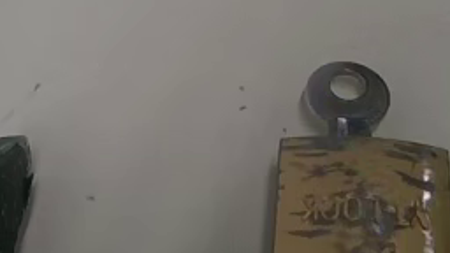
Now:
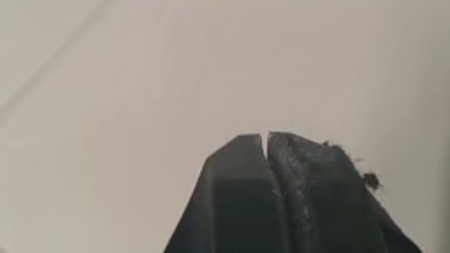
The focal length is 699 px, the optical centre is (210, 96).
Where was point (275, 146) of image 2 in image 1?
on the gripper
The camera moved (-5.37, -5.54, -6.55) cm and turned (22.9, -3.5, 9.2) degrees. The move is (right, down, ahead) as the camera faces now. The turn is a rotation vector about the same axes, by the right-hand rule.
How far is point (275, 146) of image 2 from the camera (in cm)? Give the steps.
Same point in image 1: it moves with the camera, so can't triangulate
Estimated depth ≈ 8.5 cm
